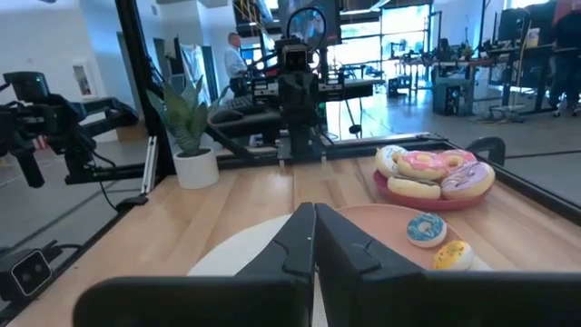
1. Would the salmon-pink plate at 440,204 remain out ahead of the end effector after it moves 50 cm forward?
No
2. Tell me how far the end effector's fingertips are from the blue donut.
roughly 31.2 cm
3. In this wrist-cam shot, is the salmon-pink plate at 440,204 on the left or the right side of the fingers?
Hmm, right.
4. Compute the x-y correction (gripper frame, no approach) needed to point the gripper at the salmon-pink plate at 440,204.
Go 22.2 cm to the right and 15.8 cm down.
